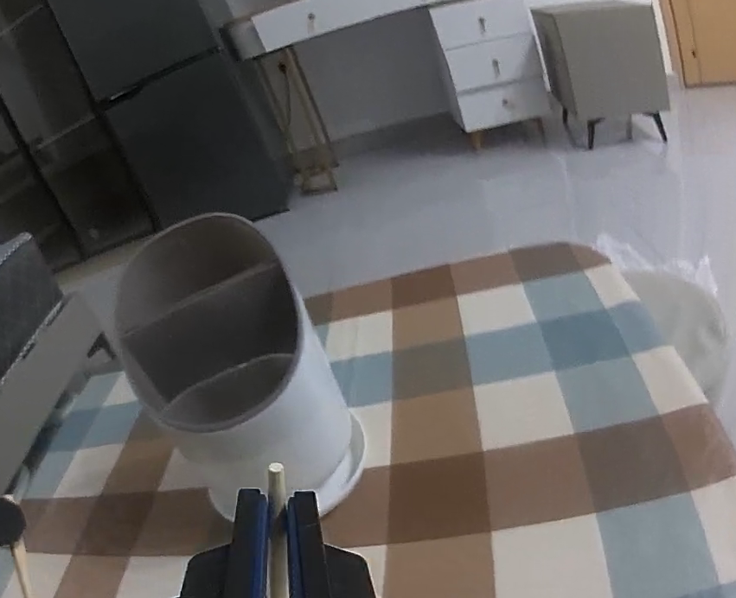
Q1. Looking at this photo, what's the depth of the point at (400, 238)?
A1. 1.48m

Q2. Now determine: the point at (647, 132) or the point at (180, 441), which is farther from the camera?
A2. the point at (647, 132)

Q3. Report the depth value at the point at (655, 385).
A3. 0.34m

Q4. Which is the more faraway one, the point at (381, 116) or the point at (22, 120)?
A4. the point at (381, 116)

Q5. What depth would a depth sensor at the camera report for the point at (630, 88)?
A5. 1.53m

